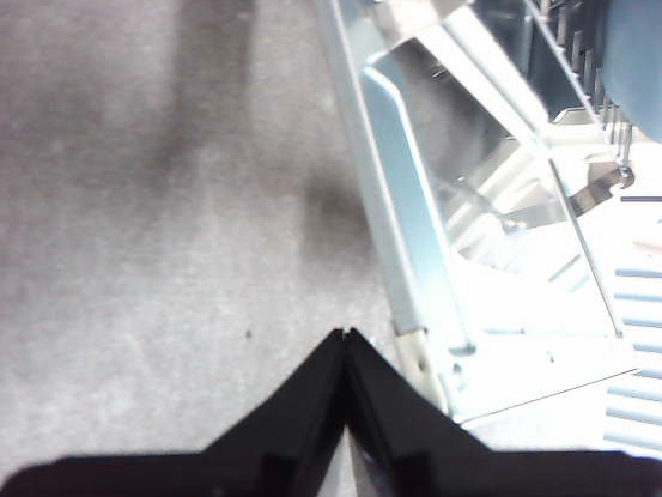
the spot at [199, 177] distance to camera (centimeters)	18.7
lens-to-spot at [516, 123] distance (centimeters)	35.1
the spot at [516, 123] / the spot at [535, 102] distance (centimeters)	2.7
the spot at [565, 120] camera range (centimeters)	34.8
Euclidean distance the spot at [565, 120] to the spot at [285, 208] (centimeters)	22.2
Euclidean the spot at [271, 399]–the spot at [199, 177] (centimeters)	11.0
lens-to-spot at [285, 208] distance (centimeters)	22.3
